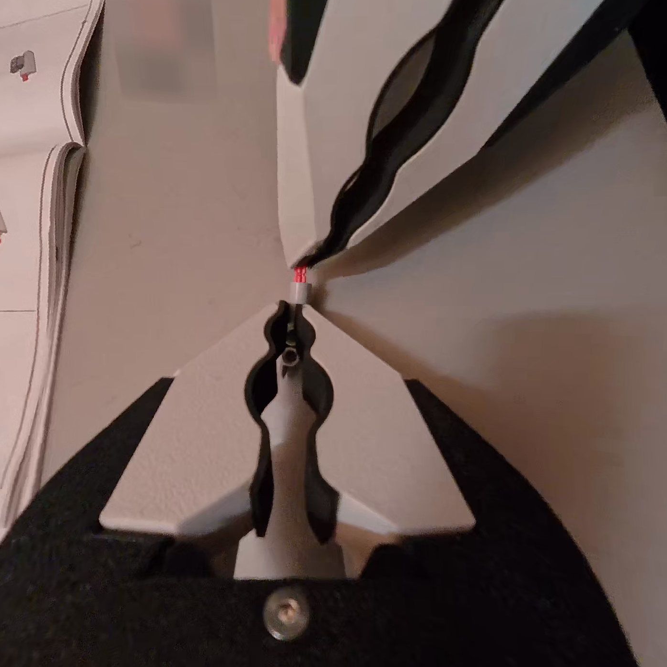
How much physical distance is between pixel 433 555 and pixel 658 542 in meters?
0.116

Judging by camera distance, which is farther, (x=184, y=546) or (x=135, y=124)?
(x=135, y=124)

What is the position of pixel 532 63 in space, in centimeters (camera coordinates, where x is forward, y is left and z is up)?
(10.3, -4.7, 6.5)

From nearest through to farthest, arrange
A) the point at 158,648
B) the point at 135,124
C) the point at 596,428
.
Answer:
the point at 158,648
the point at 596,428
the point at 135,124

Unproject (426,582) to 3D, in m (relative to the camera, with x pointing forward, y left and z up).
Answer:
(0.059, -0.013, -0.038)

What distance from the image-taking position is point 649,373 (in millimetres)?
145

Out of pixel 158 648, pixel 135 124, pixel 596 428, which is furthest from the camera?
pixel 135 124

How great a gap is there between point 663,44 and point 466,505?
0.212 meters

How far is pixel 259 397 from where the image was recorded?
0.327 feet

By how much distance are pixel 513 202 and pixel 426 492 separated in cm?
13.3

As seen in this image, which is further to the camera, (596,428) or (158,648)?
(596,428)

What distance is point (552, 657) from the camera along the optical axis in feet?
0.158

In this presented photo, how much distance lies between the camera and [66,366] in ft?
0.549

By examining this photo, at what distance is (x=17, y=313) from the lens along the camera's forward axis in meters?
0.171

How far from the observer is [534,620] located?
55 millimetres

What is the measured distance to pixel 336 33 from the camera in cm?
8.1

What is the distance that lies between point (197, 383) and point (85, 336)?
0.380ft

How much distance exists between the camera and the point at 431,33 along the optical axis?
87 millimetres

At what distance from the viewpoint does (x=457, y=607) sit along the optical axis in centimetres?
5.1

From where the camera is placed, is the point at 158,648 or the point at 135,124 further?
the point at 135,124

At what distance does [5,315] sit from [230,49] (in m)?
0.176

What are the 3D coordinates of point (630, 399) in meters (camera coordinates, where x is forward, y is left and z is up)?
(0.143, -0.099, -0.023)

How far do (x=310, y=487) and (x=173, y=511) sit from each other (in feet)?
0.088
